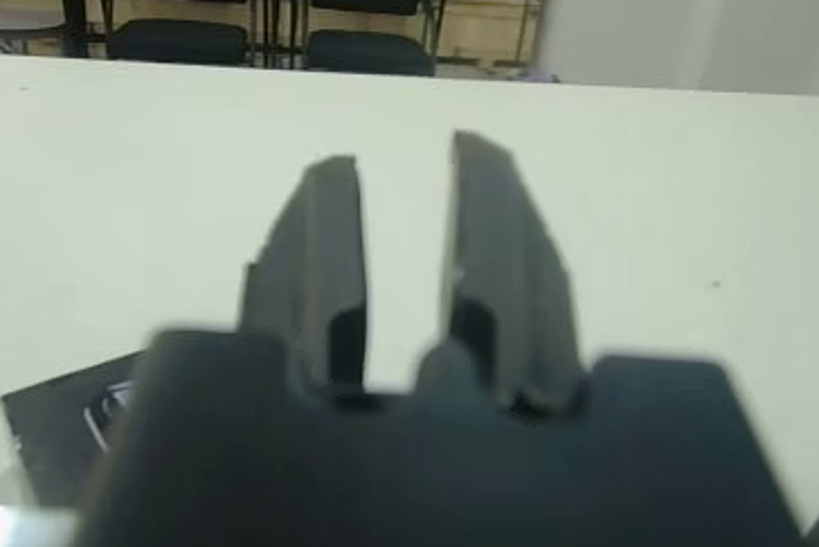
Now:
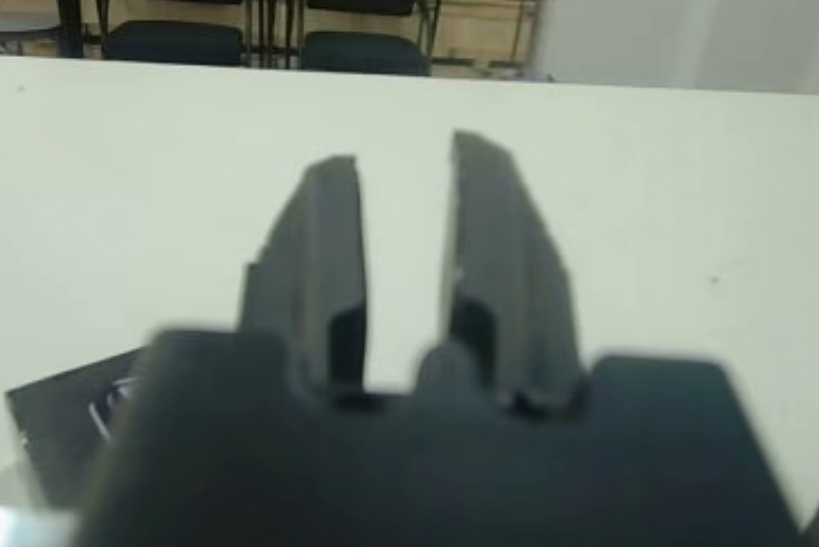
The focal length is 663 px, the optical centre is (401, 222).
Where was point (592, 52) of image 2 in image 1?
[597, 52]
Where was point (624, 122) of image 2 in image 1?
[627, 124]
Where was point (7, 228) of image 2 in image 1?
[7, 229]
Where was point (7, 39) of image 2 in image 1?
[13, 37]
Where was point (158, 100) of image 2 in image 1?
[160, 100]
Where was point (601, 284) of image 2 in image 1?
[602, 288]
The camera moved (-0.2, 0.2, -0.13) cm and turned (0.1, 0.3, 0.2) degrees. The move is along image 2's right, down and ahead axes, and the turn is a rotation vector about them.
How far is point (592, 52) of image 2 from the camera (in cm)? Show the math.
Same point in image 1: (597, 52)
Lens distortion: small
Without the rotation = (597, 52) rotated by (-0.1, -0.3, -0.2) degrees = (593, 53)
Parallax in x = 593 - 592 = 1 px, too small to triangulate
Depth by eye ≈ 266.8 cm
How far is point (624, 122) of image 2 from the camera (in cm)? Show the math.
Same point in image 1: (627, 124)
Lens distortion: small
Without the rotation = (627, 124) rotated by (-0.1, -0.3, -0.2) degrees = (623, 125)
Parallax in y = 125 - 122 = 3 px, too small to triangulate
Depth by eye ≈ 58.7 cm
